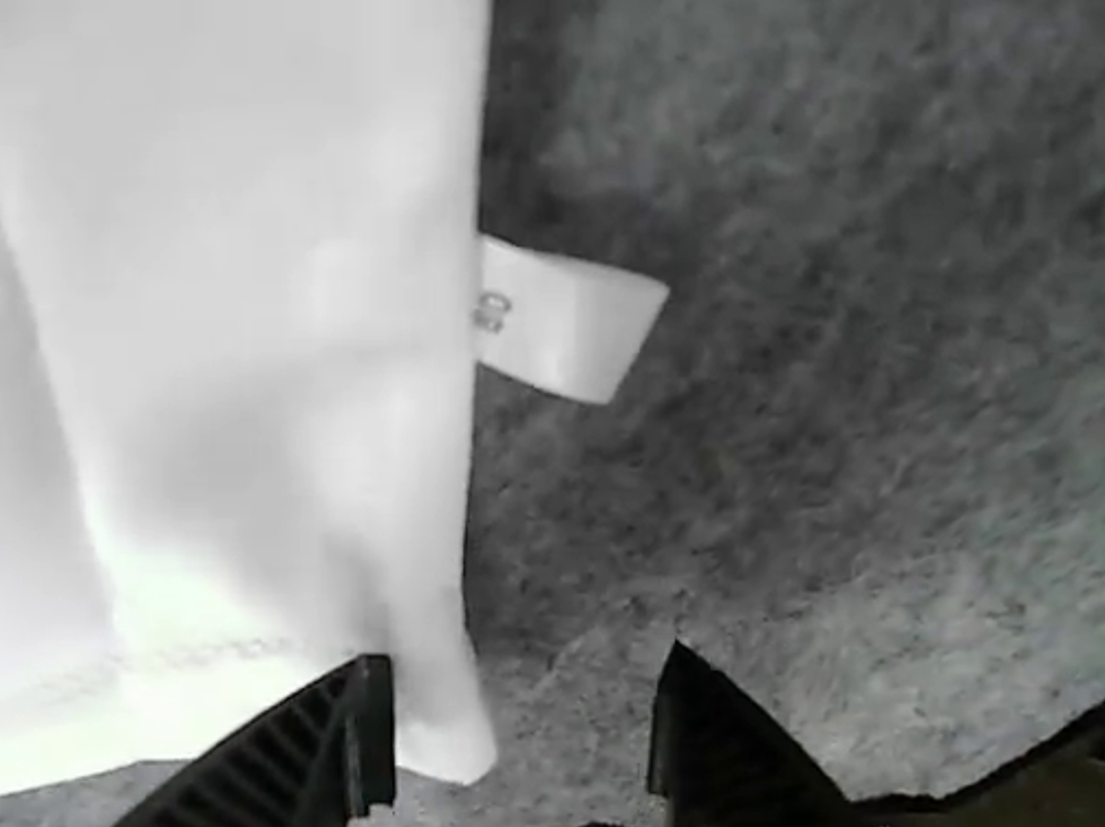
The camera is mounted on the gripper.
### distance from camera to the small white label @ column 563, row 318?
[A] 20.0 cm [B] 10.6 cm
[B] 10.6 cm

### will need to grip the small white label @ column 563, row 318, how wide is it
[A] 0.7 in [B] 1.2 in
[A] 0.7 in

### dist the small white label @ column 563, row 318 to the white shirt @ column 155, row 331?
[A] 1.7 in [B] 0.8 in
[A] 1.7 in

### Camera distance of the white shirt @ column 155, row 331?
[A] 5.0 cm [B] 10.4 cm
[B] 10.4 cm

